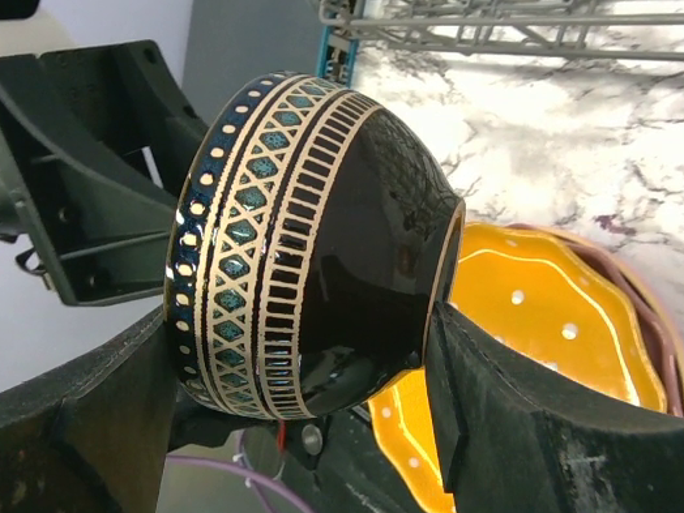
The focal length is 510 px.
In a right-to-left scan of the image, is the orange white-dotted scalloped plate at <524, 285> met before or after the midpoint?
before
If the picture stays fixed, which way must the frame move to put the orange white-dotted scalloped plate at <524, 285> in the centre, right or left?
right
